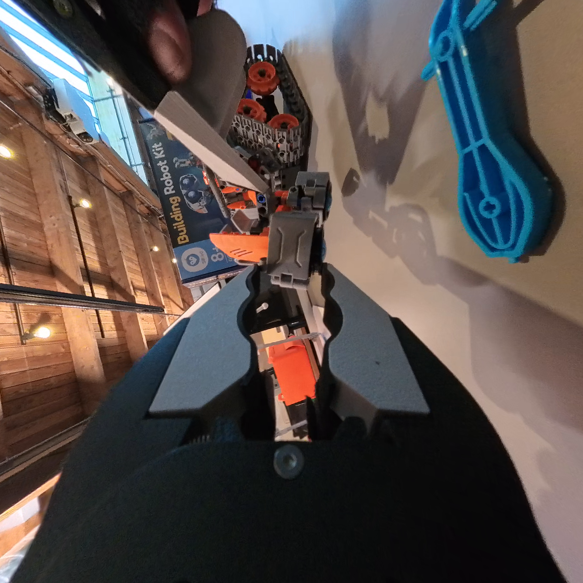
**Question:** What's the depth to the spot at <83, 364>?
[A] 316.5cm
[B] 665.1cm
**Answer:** A

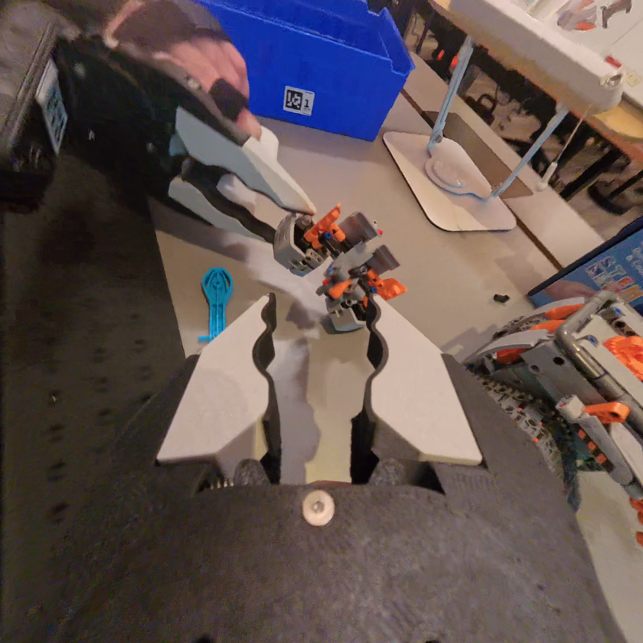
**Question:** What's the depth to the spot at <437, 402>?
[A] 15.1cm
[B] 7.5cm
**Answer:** B

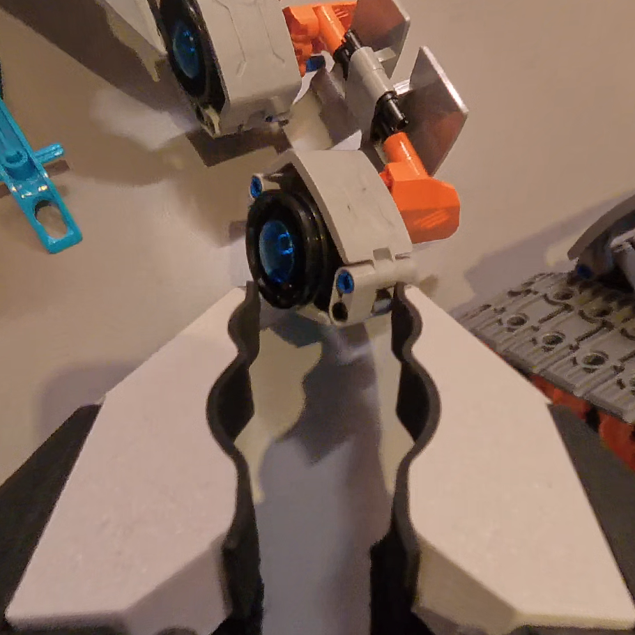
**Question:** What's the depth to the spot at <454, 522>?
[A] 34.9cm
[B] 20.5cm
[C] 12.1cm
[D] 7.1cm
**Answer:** D

